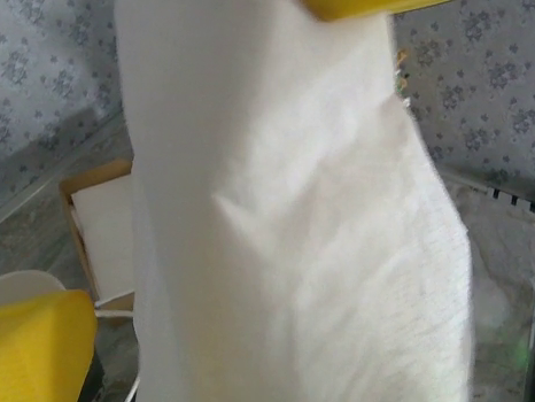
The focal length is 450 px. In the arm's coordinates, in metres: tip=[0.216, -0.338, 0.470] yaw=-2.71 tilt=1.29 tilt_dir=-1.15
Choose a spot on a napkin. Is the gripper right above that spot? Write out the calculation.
Napkin: at (282, 216)
Where the gripper would land: (317, 317)
Gap right in the image: about -0.007 m
Gap up in the image: about 0.010 m
Image right, in the arm's axes = (cos(yaw), sin(yaw)) = (cos(-2.71), sin(-2.71)) = (-0.908, -0.418)
Image up, in the arm's axes = (-sin(yaw), cos(yaw)) = (0.418, -0.908)
Move = gap right * image right + gap up * image up = -0.007 * (-0.908, -0.418) + 0.010 * (0.418, -0.908) = (0.011, -0.006) m
Target = tip + move = (0.216, -0.338) + (0.011, -0.006) = (0.227, -0.344) m
Length of the move = sqrt(0.011^2 + (-0.006)^2) = 0.013 m
Lined up (within 0.02 m)? 0.013 < 0.02, so yes
